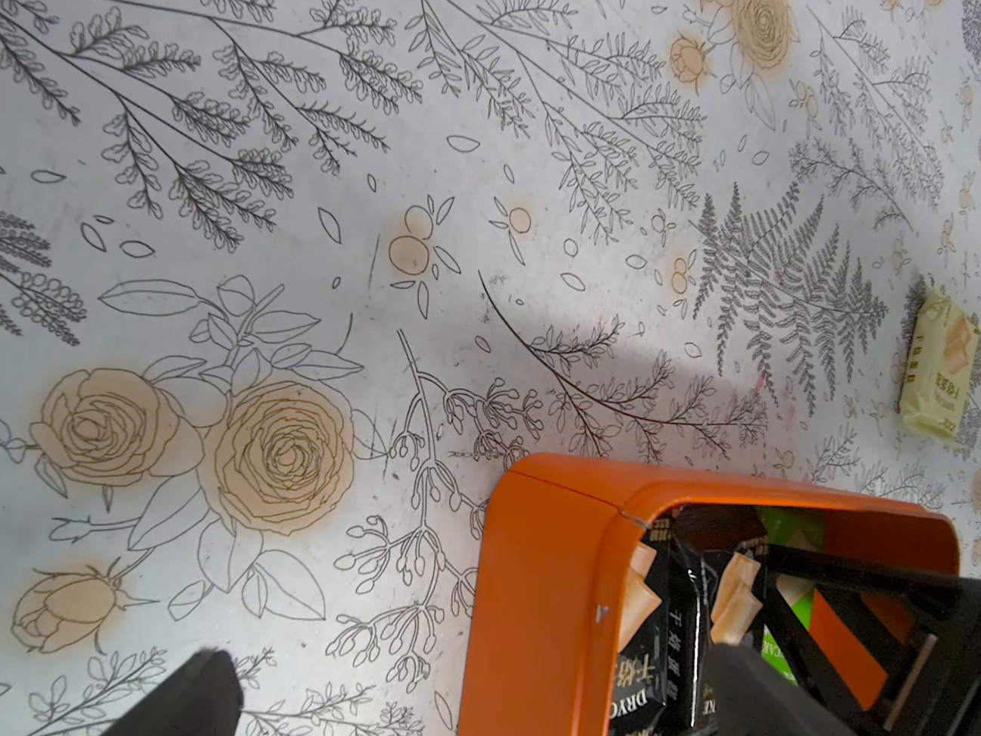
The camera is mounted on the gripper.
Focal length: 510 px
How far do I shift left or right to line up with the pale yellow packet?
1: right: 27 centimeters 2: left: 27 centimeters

1: right: 27 centimeters

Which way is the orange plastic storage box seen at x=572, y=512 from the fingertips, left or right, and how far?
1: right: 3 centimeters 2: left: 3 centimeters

1: right: 3 centimeters

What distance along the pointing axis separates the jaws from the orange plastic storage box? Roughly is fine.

4 centimeters

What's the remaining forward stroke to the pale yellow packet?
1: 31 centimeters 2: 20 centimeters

2: 20 centimeters

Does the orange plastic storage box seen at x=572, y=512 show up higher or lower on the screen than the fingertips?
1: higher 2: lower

1: higher

